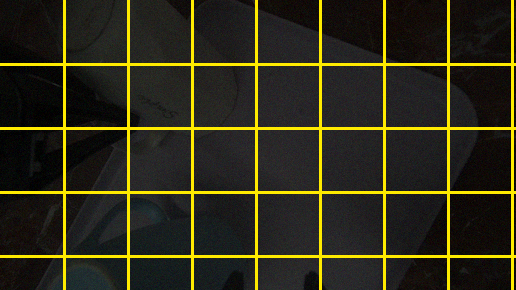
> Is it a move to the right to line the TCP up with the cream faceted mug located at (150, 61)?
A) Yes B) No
B
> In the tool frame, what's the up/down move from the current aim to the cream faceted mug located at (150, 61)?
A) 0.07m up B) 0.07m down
A
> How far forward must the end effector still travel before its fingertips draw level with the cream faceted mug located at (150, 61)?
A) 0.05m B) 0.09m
B
